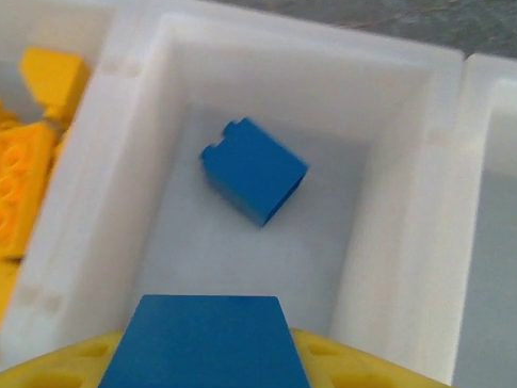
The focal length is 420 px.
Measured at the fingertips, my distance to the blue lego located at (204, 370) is 2.6 cm.
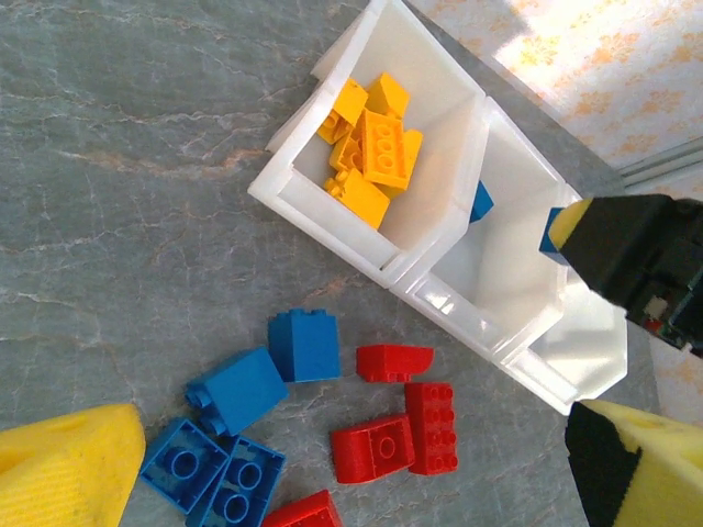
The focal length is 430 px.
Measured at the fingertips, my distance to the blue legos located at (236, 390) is 14.6 cm.
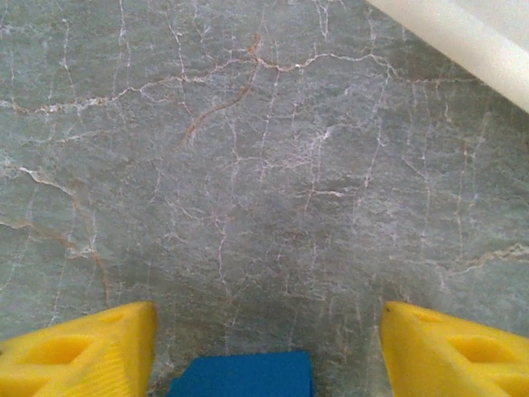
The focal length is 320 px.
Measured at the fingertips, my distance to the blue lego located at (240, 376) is 1.7 cm.
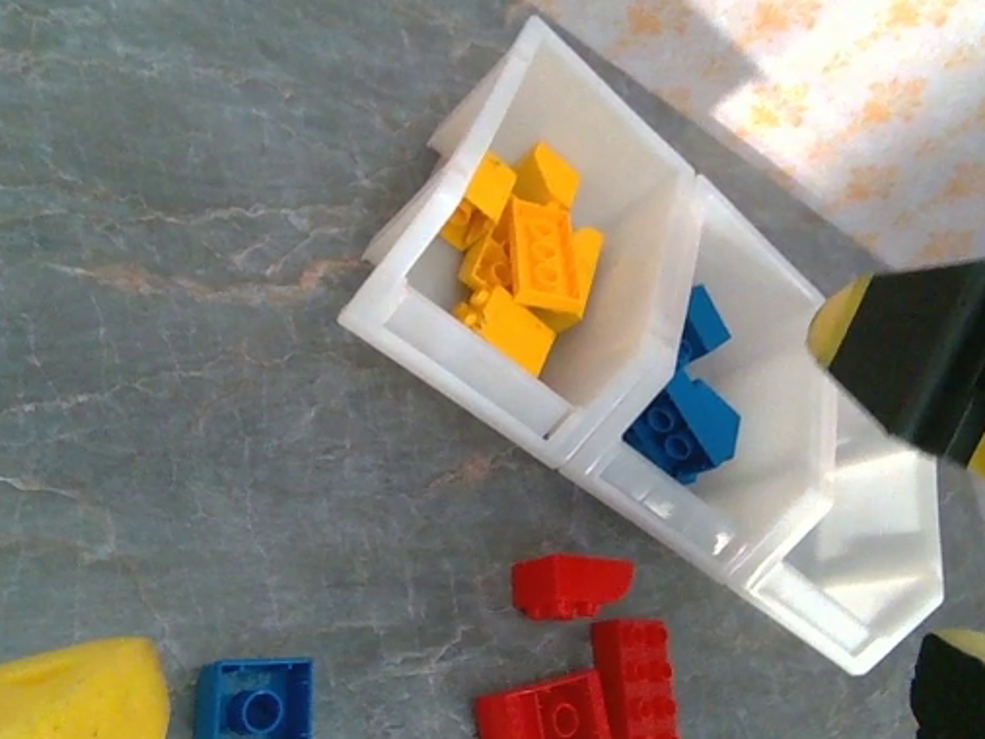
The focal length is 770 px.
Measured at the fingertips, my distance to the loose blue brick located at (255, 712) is 19.0 cm.
